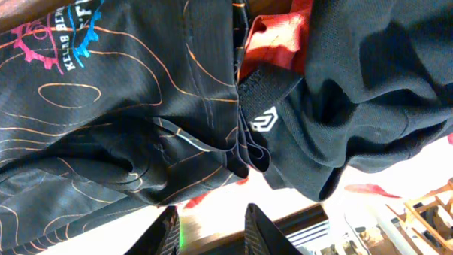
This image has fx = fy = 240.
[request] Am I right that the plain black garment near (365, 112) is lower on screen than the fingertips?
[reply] no
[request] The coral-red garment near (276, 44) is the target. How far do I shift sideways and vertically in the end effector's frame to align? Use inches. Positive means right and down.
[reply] 1.3, -2.4
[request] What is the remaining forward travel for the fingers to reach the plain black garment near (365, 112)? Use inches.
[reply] 2.3
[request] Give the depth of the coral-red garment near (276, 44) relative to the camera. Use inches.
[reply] 4.9
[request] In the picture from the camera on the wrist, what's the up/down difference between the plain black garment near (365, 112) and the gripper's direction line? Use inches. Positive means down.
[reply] -1.0
